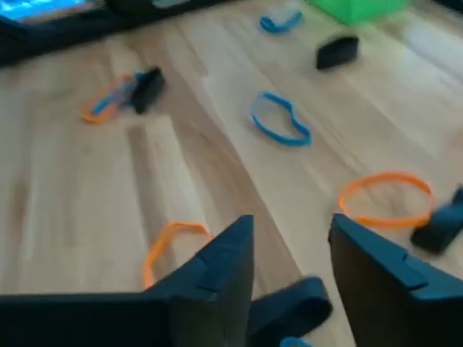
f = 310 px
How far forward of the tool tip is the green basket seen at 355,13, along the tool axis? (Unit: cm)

Roughly 32.1 centimetres.

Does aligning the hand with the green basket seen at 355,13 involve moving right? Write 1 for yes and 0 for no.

1

